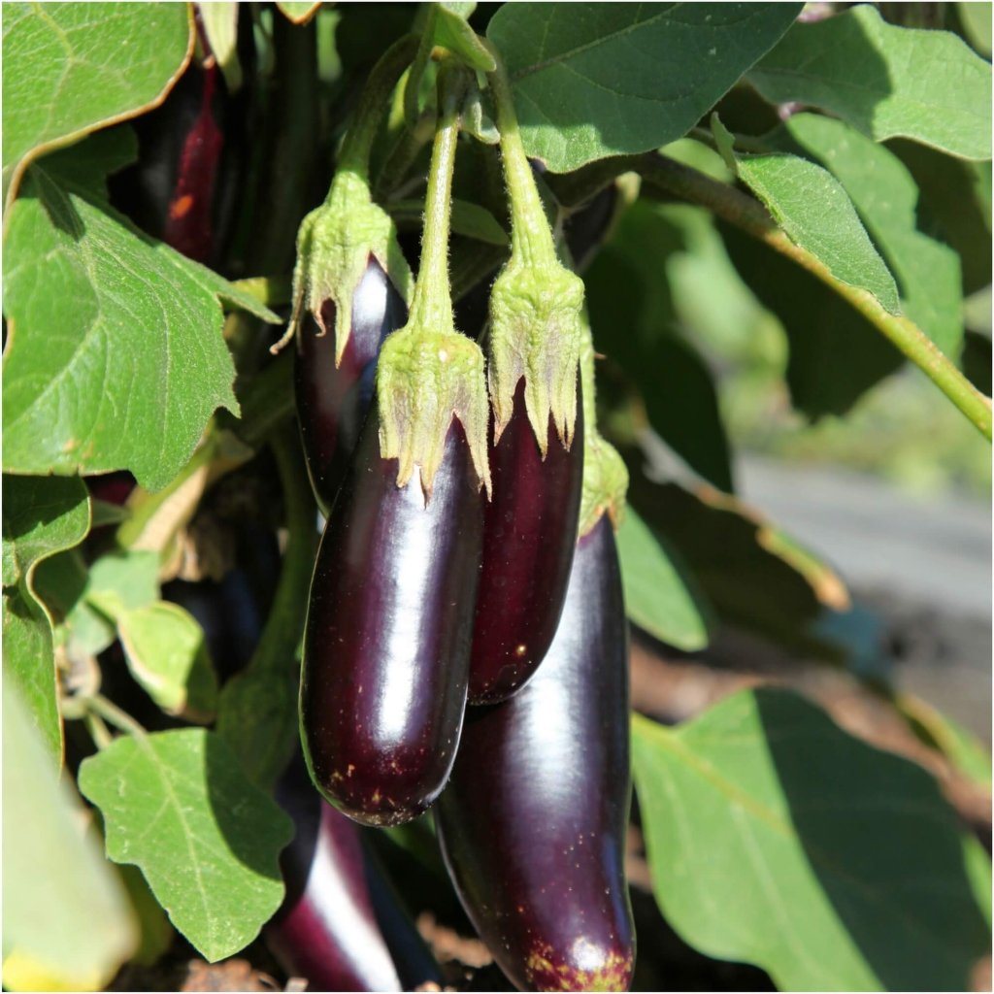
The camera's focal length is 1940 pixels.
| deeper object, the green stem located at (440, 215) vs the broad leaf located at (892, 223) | broad leaf |
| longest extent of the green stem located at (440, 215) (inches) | 3 |
